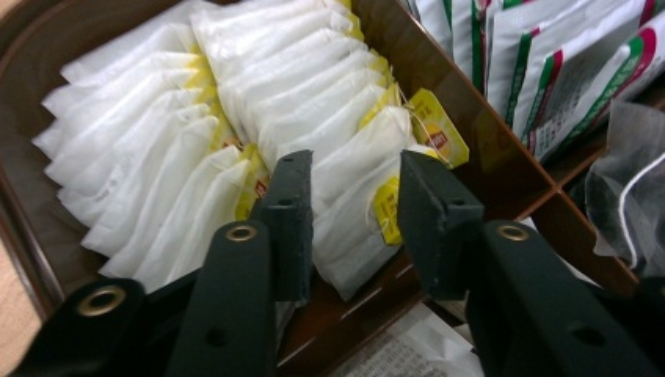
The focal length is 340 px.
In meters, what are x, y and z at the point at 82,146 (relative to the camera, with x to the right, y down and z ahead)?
(-0.077, -0.013, 0.104)

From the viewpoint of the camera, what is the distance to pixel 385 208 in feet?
0.39

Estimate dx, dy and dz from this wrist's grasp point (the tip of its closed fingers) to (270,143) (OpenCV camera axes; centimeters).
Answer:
(-3.0, -1.7, 0.2)

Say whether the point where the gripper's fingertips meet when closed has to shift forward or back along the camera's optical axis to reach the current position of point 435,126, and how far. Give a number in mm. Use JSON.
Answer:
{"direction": "forward", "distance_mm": 20}

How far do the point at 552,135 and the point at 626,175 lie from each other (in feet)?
0.11

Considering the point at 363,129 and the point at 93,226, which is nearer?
the point at 93,226

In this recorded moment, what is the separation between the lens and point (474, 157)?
0.404 feet

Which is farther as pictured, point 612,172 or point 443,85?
point 443,85

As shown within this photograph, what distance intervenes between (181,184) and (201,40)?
5.2 cm

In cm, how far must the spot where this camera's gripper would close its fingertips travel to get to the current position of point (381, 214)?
1.2

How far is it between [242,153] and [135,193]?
0.115ft

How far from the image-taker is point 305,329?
0.399 feet

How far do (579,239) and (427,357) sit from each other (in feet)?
0.18

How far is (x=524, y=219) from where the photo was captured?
0.320 ft

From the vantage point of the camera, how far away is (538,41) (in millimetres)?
106

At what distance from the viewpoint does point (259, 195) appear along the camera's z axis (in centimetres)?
11.6

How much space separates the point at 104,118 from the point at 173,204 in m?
0.04

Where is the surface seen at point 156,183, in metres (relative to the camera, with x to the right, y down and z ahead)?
(-0.054, -0.002, 0.104)

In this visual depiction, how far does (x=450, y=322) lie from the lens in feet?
0.36

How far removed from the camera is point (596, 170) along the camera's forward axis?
10.1 centimetres

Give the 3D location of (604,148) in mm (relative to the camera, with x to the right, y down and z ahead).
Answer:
(84, -13, 105)

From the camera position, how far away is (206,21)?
0.12 m

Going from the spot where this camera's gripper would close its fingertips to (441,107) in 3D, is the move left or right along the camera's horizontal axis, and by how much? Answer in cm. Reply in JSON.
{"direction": "right", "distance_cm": 3.0}

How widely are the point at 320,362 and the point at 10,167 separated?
9.7 cm
